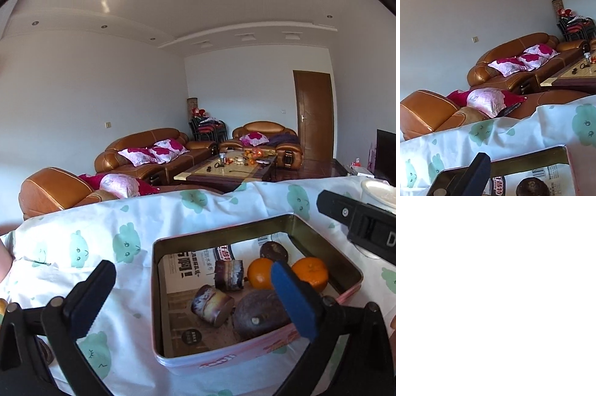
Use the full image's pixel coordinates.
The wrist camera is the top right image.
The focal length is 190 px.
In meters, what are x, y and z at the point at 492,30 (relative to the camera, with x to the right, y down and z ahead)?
(-0.129, -1.167, 3.088)

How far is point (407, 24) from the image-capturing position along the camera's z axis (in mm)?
2235

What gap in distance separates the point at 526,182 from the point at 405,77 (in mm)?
2459

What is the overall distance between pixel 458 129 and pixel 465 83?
8.299ft

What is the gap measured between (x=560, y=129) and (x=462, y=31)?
2.820m

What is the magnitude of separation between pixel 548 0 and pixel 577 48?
5.845ft

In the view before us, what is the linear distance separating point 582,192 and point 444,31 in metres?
2.800

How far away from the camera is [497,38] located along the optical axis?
315.1 centimetres

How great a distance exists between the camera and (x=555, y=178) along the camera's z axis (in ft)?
0.710

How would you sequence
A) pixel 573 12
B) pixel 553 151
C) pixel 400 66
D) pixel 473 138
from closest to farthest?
pixel 553 151
pixel 473 138
pixel 400 66
pixel 573 12

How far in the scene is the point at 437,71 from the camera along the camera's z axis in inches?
100.23

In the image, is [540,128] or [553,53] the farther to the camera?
[553,53]

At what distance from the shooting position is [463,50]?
2787 mm

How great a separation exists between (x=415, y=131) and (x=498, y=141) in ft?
4.537

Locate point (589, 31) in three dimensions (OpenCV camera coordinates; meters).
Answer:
(1.889, -1.472, 3.467)

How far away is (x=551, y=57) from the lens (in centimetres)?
285.0

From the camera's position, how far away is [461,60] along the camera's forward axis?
9.093 feet

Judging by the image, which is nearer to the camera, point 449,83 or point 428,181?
point 428,181

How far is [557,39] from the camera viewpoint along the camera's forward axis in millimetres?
3604

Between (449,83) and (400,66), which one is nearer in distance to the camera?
(400,66)

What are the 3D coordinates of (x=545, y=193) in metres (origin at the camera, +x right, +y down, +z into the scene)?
(0.049, 0.109, 0.187)

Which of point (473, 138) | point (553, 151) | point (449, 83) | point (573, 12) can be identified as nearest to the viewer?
point (553, 151)

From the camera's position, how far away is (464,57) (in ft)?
9.194
